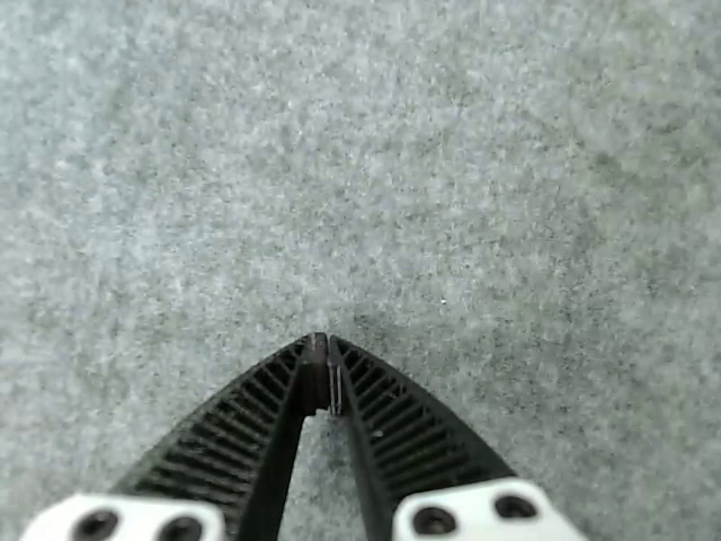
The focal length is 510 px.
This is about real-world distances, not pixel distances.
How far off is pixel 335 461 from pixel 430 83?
0.097 m

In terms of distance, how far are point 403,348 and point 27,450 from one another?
10.0cm

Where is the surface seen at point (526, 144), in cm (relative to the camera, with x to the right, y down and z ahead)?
(4.5, -3.0, 12.8)

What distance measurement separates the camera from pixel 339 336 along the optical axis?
0.128 m

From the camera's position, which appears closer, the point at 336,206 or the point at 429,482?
the point at 429,482

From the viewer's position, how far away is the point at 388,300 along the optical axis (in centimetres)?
12.8

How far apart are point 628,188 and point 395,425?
3.25 inches

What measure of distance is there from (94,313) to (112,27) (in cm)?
7.6

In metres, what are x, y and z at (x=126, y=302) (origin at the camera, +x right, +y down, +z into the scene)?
(-0.057, 0.010, 0.133)

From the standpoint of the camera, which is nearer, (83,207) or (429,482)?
(429,482)

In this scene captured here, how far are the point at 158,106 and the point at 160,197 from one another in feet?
0.080

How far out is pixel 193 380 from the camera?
0.131 meters

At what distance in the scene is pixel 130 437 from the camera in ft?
0.430

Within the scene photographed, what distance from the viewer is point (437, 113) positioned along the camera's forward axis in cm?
13.0

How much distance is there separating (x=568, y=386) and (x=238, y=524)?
85mm

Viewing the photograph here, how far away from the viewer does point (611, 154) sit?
4.97 inches

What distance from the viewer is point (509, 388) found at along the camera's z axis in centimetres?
12.4

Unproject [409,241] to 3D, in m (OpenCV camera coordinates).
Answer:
(0.016, -0.006, 0.129)

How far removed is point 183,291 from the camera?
0.132 meters

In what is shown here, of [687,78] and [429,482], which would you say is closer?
[429,482]

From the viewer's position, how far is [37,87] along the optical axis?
0.139 metres
